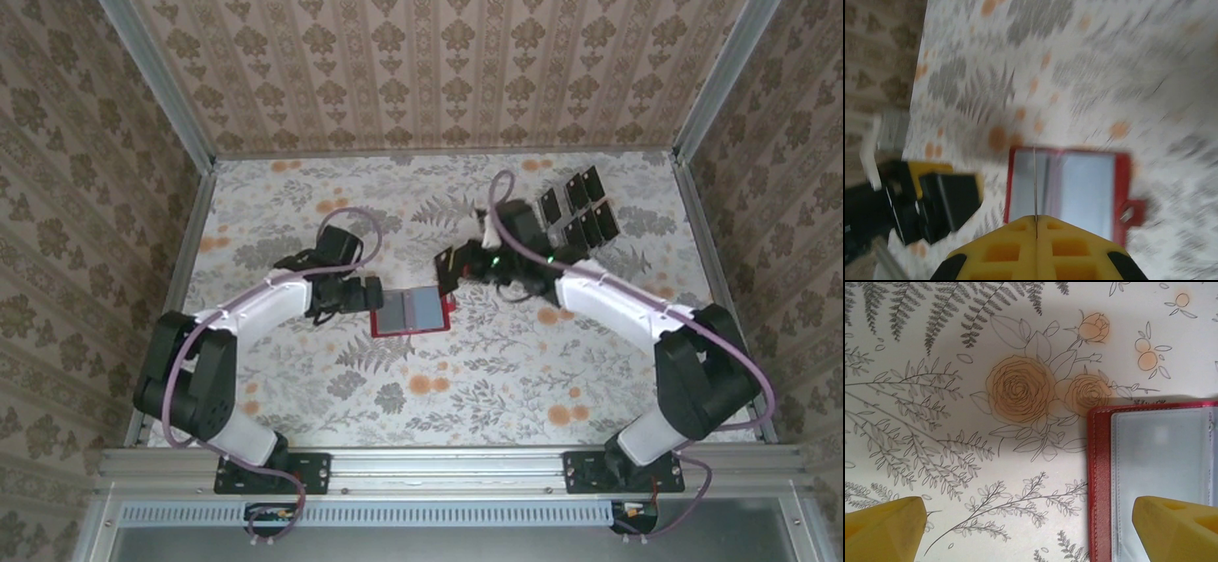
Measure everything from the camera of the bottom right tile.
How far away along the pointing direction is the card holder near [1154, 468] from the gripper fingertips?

4.9 cm

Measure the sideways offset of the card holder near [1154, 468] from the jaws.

7.6 cm right

